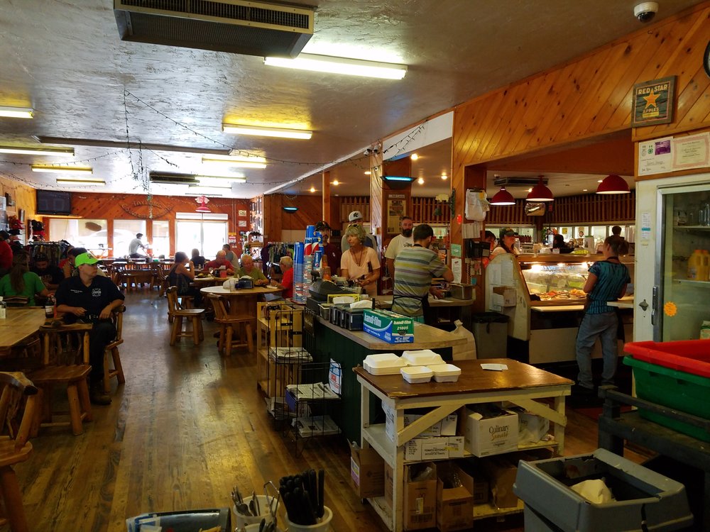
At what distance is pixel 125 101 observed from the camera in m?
6.30

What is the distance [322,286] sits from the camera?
15.1 feet

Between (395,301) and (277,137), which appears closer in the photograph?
(395,301)

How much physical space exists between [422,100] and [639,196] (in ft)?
9.65

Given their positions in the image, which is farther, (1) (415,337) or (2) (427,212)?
(2) (427,212)

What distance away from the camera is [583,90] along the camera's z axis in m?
4.54

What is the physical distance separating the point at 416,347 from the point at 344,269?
281 cm

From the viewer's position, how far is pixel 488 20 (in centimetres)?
394

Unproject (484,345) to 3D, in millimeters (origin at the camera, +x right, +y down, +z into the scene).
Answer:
(1508, 922, 6004)

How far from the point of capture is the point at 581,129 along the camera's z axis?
454 cm

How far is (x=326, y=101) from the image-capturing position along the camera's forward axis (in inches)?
245

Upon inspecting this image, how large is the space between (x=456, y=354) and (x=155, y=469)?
296cm

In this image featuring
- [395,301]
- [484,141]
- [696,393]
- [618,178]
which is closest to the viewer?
[696,393]

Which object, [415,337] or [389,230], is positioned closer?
[415,337]

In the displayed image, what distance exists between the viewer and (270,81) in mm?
5488

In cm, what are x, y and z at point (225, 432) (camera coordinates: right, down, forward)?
(-112, 144, 446)

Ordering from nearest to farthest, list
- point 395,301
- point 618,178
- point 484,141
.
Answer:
point 395,301 → point 484,141 → point 618,178

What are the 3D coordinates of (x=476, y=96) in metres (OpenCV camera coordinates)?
(1.40, -1.97, 5.97)

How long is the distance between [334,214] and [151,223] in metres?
7.81

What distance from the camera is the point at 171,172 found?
1279cm

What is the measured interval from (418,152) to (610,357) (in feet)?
13.4

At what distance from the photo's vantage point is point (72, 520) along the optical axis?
306 centimetres

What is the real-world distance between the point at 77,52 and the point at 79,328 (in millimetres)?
2535
